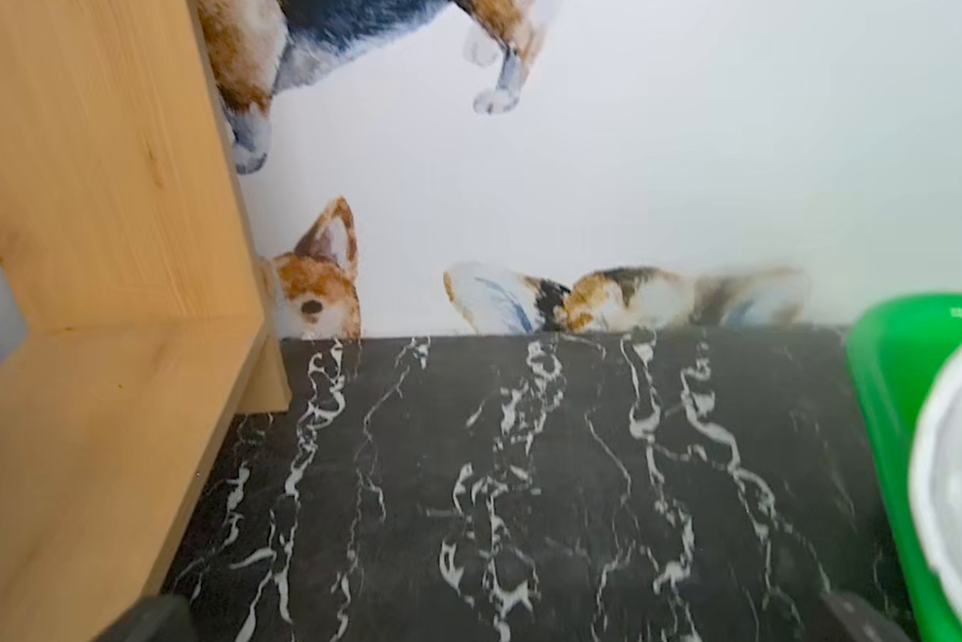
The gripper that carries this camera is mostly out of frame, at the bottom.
Q1. how far sideways is the green tray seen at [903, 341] from the tool tip
1. left 21.4 cm
2. right 21.4 cm
A1. 2

Q2. How far ahead along the tool axis is the green tray from the TCP?
1. 23.0 cm
2. 11.7 cm
3. 45.6 cm
A2. 1

